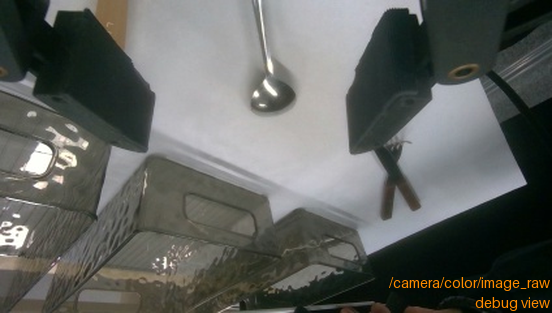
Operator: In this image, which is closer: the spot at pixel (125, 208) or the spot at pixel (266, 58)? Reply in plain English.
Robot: The spot at pixel (266, 58) is closest.
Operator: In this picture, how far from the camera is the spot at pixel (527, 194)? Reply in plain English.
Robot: I'd say 104.3 cm.
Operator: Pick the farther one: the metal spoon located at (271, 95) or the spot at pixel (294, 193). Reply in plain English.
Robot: The spot at pixel (294, 193), by depth.
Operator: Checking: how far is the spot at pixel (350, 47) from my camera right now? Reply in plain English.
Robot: Depth: 21.2 cm.
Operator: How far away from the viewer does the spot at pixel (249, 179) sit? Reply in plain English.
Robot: The spot at pixel (249, 179) sits about 31.3 cm away.
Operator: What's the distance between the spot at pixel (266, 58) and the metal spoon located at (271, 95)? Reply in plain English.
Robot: Estimated: 3.3 cm.
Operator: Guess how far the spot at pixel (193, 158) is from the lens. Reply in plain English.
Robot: Roughly 27.2 cm from the viewpoint.
